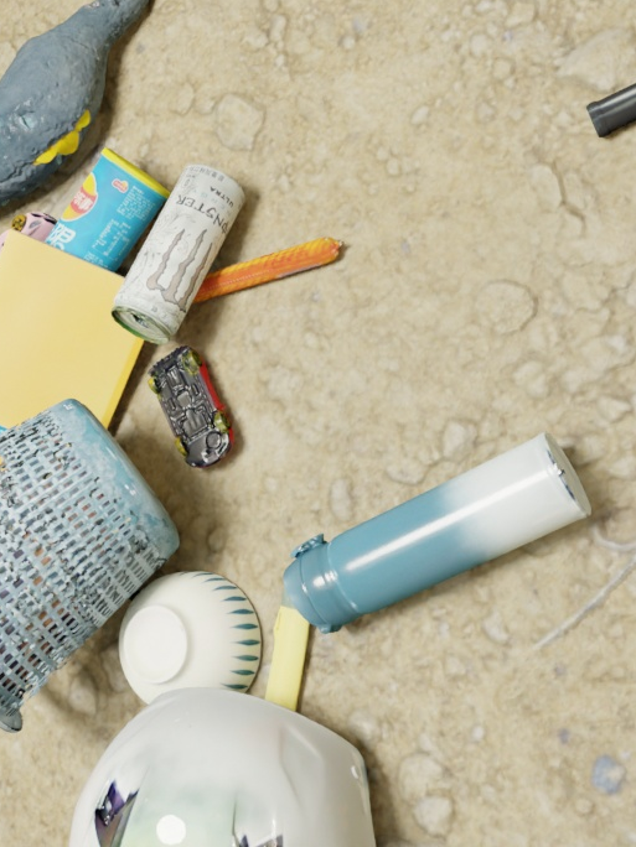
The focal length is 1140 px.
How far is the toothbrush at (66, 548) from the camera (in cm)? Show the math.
Edge pixels: (0, 550), (155, 550)
Physical size across the line of sight ≈ 13.9 cm
Apparent size = 155 - 0 = 155 px
Distance = focal length * physical size / apparent size = 1140 * 13.9 / 155 = 102.2 cm
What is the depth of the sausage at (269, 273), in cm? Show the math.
Edge pixels: (199, 289), (344, 245)
Physical size across the line of sight ≈ 12.6 cm
Apparent size = sqrt((344 - 199)^2 + (289 - 245)^2) = 152 px
Distance = focal length * physical size / apparent size = 1140 * 12.6 / 152 = 94.5 cm
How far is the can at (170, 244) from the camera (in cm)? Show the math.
Edge pixels: (220, 171), (134, 334)
Physical size across the line of sight ≈ 15.4 cm
Apparent size = sqrt((220 - 134)^2 + (334 - 171)^2) = 184 px
Distance = focal length * physical size / apparent size = 1140 * 15.4 / 184 = 95.4 cm
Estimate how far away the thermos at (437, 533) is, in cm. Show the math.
Edge pixels: (282, 602), (574, 469)
Physical size across the line of sight ≈ 22.8 cm
Apparent size = sqrt((574 - 282)^2 + (602 - 469)^2) = 321 px
Distance = focal length * physical size / apparent size = 1140 * 22.8 / 321 = 81.0 cm
